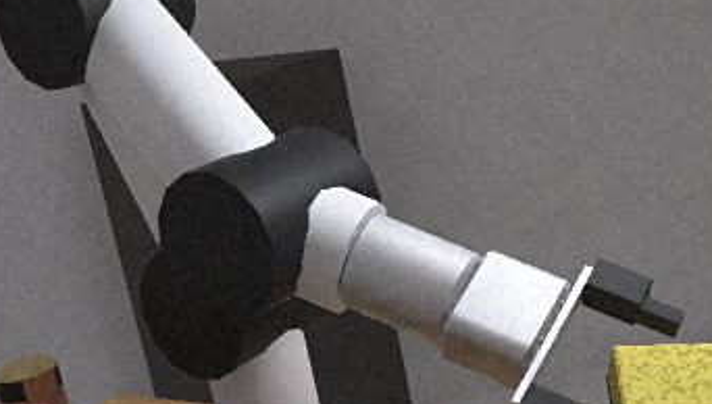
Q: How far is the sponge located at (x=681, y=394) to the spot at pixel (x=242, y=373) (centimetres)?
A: About 36.9 cm.
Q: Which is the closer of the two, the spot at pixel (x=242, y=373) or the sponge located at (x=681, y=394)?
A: The sponge located at (x=681, y=394).
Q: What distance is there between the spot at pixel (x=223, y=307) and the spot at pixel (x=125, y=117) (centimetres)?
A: The distance is about 17.6 cm.
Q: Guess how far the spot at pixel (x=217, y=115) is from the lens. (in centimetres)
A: It's roughly 106.3 cm from the lens.
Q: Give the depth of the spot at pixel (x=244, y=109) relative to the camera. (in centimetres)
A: It's 108.1 cm away.
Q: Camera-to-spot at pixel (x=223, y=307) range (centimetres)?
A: Depth: 102.2 cm.
